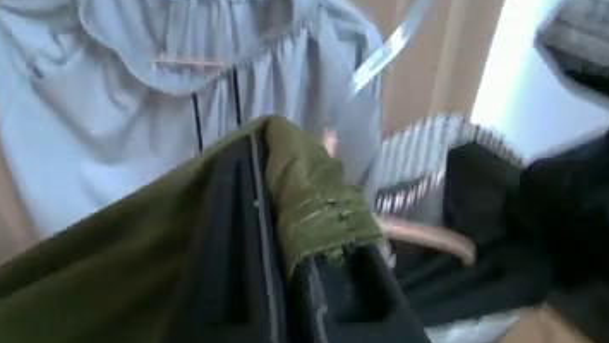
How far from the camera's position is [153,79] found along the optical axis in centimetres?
55.8

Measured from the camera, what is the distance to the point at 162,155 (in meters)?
0.671

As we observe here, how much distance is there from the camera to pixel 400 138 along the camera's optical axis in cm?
125.7

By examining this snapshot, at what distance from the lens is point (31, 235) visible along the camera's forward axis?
0.793 meters

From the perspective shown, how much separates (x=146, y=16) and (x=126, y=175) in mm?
234

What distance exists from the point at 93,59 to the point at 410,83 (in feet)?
3.216

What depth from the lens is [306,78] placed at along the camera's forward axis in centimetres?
57.4

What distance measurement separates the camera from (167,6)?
1.819 ft

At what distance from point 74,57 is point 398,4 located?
0.798m

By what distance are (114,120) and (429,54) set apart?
969 mm

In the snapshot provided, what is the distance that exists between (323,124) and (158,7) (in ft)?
0.684

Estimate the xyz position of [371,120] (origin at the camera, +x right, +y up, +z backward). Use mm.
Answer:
(67, 53, -603)

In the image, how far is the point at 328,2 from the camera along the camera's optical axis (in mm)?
536

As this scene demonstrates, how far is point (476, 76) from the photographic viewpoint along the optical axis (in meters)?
1.683

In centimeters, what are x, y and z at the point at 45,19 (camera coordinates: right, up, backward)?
(-27.5, 16.2, -56.2)

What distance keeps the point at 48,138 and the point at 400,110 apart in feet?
3.242

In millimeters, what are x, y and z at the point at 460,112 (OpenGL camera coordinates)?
(451, 174, -1739)

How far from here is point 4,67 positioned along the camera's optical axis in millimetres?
597
